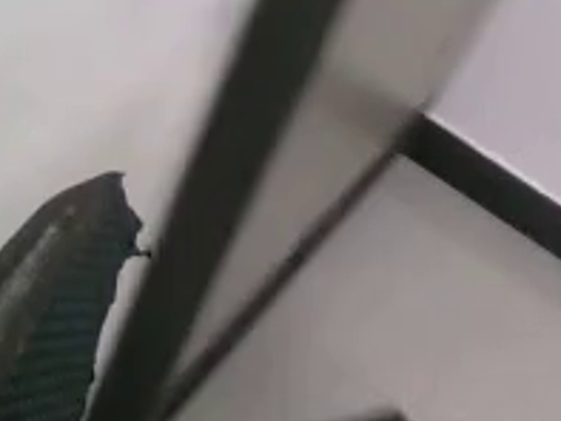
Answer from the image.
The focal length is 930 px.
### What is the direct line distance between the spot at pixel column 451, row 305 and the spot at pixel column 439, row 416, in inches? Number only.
6

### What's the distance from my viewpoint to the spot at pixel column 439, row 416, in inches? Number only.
38

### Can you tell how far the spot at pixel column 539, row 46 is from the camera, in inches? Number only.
44

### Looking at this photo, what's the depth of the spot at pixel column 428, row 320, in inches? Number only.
42

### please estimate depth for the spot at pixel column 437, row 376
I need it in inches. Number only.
40

